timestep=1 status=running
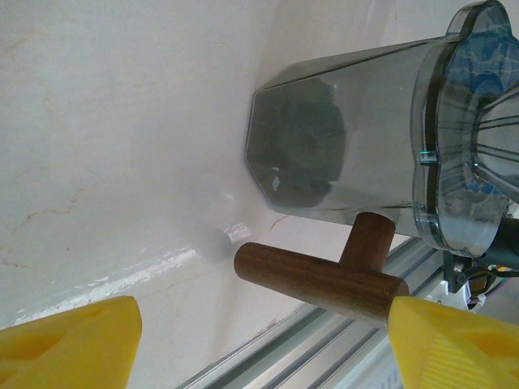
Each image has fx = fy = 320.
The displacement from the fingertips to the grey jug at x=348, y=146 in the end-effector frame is 33 mm right, 34 mm up and 53 mm forward.
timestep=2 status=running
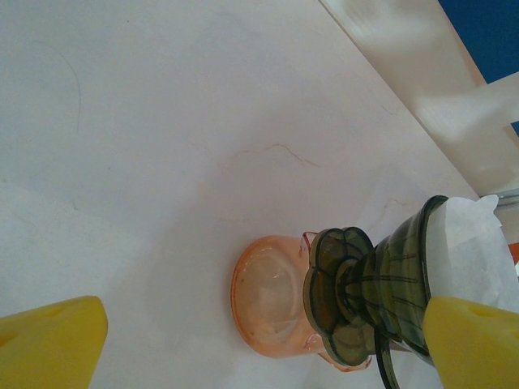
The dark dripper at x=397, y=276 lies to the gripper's right.
